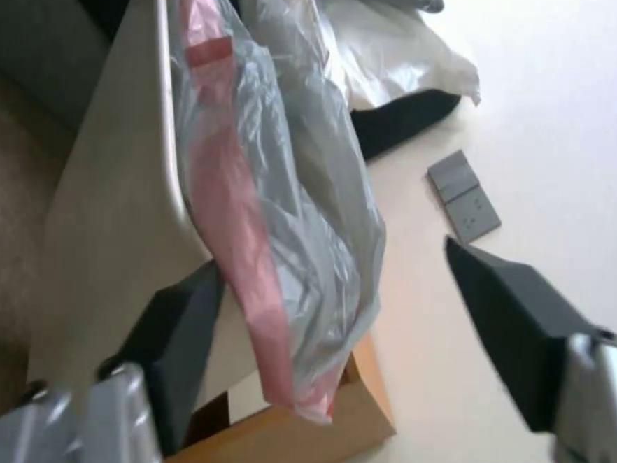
Query: Estimate how far from the lens pixel column 450, row 337 is. In inches, please. Return JSON.
Result: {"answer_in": 27}
Query: depth of pixel column 382, row 192
In inches, please. Return JSON.
Result: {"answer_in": 34}
Query: Quick one: pixel column 569, row 80 nearer the lens than pixel column 479, row 17? Return JSON.
Result: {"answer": true}
